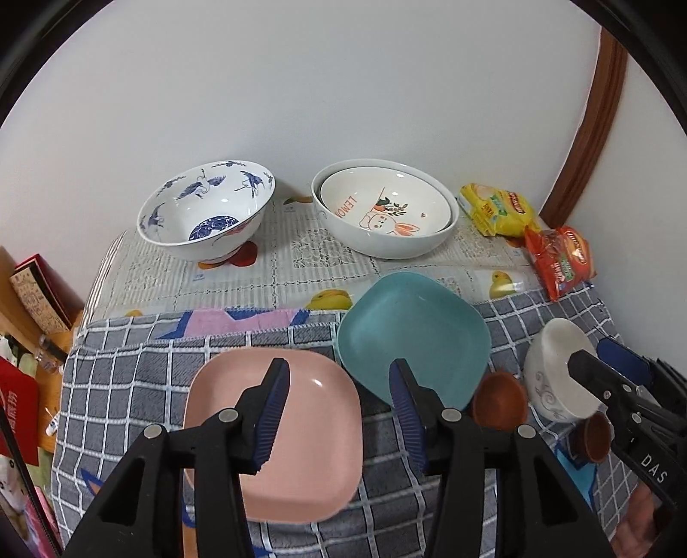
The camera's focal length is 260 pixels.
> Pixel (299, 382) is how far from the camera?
Roughly 21.6 cm.
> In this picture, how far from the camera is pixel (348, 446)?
18.5 cm from the camera.
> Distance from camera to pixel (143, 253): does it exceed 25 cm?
Yes
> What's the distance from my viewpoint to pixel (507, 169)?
About 42.6 cm from the camera.
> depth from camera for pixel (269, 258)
Its depth is about 32.2 cm.
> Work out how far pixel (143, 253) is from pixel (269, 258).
Roughly 20.8 cm.
